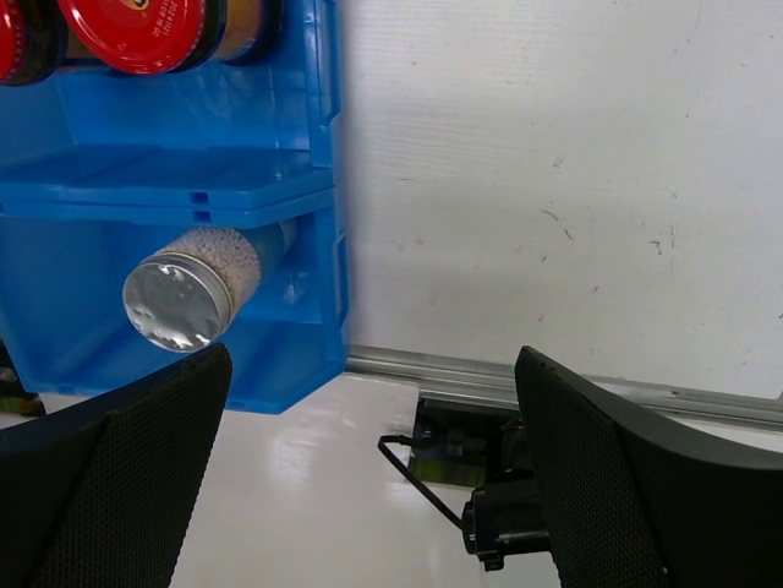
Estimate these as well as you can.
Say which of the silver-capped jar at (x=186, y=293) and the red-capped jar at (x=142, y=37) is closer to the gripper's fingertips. the silver-capped jar
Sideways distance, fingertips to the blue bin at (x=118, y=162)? 18.5 centimeters to the left
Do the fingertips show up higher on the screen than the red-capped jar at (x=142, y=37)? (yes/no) no
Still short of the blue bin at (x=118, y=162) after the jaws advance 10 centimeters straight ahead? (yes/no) yes
